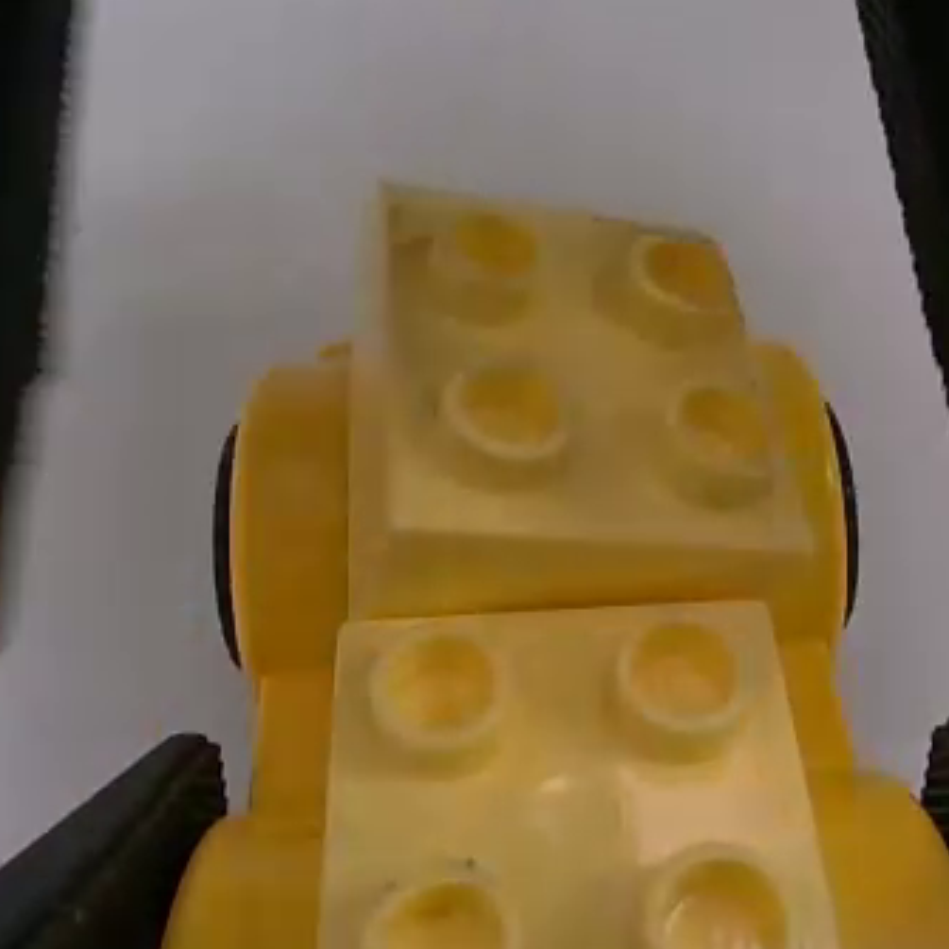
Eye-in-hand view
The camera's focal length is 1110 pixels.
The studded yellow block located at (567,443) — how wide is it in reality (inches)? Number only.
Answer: 1.4
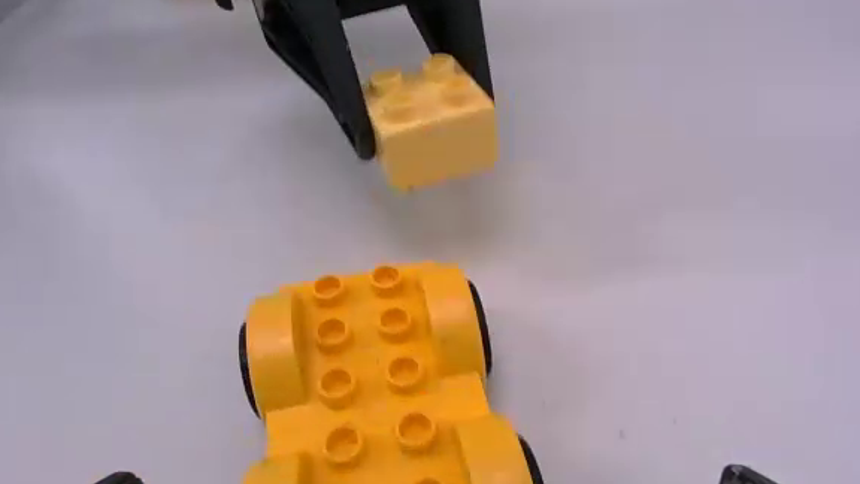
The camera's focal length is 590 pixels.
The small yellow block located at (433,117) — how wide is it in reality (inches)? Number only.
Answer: 1.3
